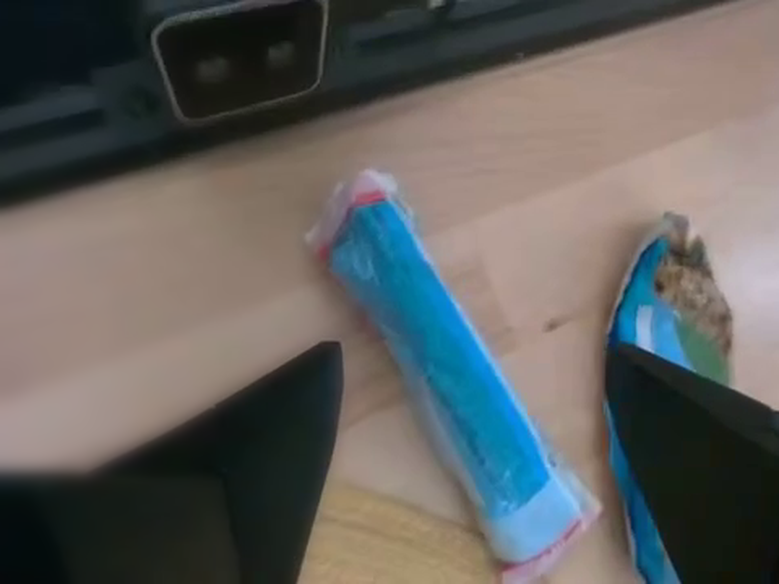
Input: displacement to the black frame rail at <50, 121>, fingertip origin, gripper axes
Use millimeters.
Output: left: 114 millimeters, up: 49 millimeters, forward: 57 millimeters
